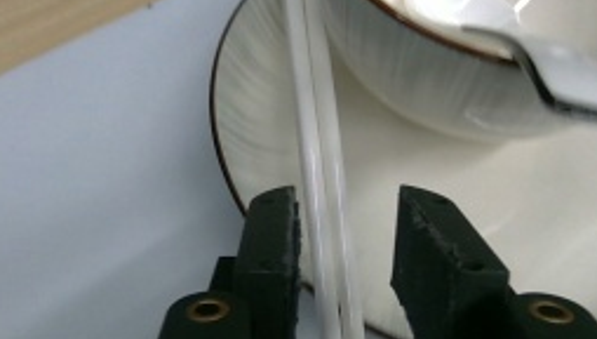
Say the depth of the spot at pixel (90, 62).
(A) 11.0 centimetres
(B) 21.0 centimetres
B

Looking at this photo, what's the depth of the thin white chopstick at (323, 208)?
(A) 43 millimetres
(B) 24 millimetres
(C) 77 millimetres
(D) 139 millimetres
D

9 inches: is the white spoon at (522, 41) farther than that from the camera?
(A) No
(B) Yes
A

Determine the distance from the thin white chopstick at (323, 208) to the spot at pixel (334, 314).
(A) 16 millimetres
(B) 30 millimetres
B

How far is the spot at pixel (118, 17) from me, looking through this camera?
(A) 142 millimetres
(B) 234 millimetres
B

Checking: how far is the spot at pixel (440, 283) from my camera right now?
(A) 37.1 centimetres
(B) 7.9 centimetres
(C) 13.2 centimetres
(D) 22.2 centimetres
B

